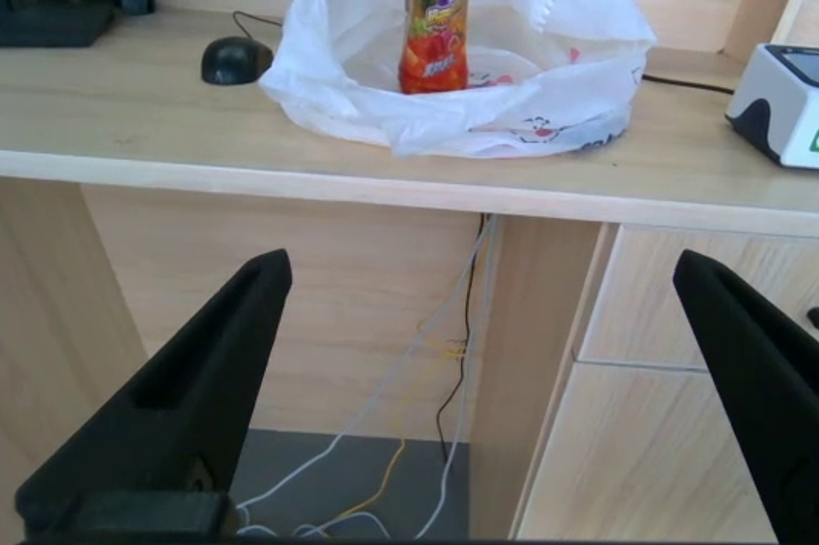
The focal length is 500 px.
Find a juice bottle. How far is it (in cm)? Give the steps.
Pixel: (435, 54)
Edges: (404, 46), (464, 46)
Apparent size = 464 - 404 = 60 px
Physical size ≈ 5.3 cm
Depth = focal length · physical size / apparent size = 500 · 5.3 / 60 = 44.2 cm
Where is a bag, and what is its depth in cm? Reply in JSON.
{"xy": [558, 51], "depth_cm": 49.2}
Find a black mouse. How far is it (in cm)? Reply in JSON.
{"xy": [237, 60], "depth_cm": 45.4}
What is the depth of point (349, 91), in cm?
28.9
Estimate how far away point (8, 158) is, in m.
0.341
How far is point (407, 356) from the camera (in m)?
1.050
